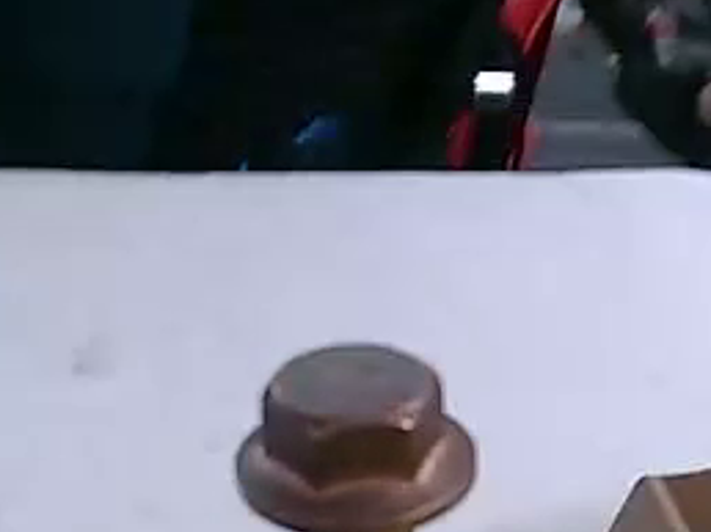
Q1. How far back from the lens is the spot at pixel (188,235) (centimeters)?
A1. About 54.8 cm.

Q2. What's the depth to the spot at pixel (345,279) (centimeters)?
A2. About 54.5 cm.

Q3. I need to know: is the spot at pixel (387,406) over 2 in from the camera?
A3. Yes.

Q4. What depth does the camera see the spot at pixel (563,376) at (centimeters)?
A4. About 53.3 cm.

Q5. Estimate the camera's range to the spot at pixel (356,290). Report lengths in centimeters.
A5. About 53.9 cm.

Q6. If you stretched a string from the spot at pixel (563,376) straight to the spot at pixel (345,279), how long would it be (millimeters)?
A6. About 104 mm.

